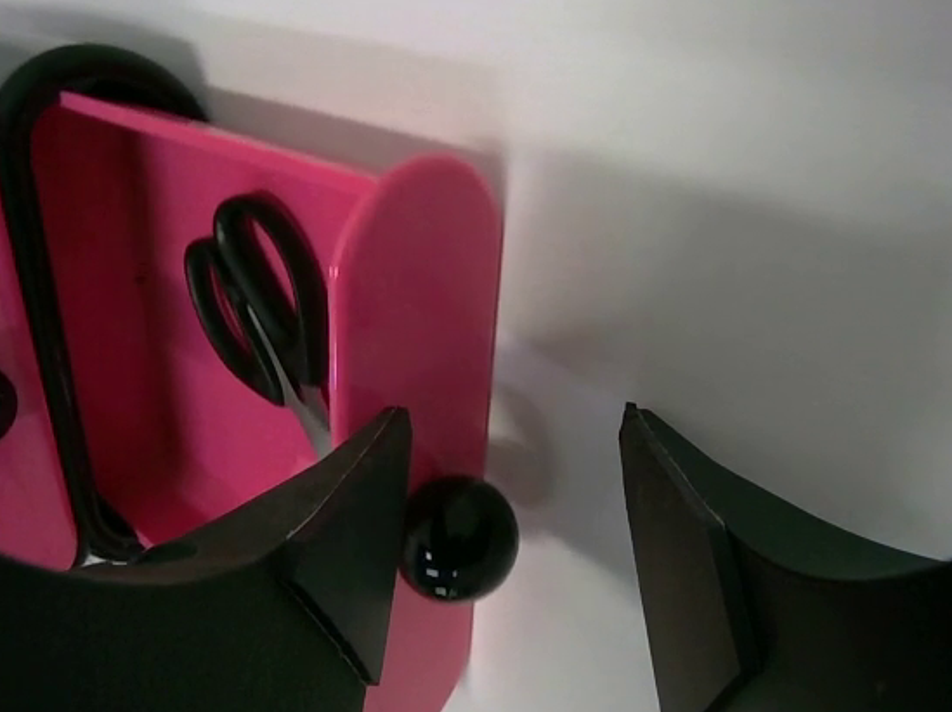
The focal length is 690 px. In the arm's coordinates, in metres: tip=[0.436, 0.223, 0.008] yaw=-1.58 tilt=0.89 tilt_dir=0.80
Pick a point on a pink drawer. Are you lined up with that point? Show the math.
Pink drawer: pixel (413, 298)
Spot straight below the gripper: (566, 398)
Gap right in the picture ≈ -0.016 m
Gap up in the picture ≈ 0.028 m
Picture right, in the arm's axes = (cos(yaw), sin(yaw)) = (cos(-1.58), sin(-1.58)) = (-0.009, -1.000)
Picture up, in the arm's axes = (-sin(yaw), cos(yaw)) = (1.000, -0.009)
Move = gap right × picture right + gap up × picture up = -0.016 × (-0.009, -1.000) + 0.028 × (1.000, -0.009) = (0.028, 0.016) m
New position = tip + move = (0.436, 0.223) + (0.028, 0.016) = (0.464, 0.239) m
Length of the move = √(0.028² + 0.016²) = 0.032 m
Lined up (within 0.02 m)? 0.032 ≥ 0.02, so no
